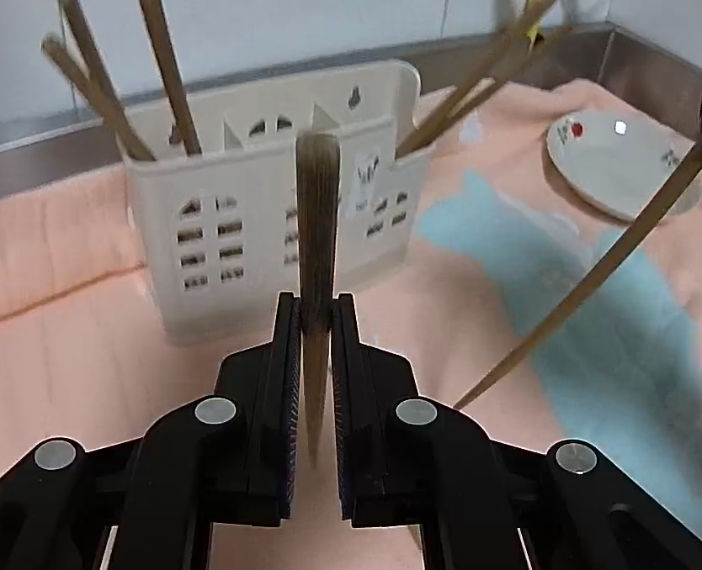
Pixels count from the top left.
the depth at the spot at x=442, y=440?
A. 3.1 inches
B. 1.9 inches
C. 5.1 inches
A. 3.1 inches
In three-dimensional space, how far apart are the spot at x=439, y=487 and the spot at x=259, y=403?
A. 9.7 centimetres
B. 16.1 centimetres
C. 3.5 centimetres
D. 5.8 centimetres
C. 3.5 centimetres
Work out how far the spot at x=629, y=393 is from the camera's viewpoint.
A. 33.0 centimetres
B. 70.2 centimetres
A. 33.0 centimetres
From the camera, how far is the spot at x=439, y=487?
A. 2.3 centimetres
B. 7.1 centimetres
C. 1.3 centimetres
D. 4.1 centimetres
B. 7.1 centimetres
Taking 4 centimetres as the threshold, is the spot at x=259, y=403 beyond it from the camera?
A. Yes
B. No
A. Yes
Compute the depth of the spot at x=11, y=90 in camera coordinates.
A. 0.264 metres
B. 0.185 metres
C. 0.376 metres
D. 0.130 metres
A. 0.264 metres
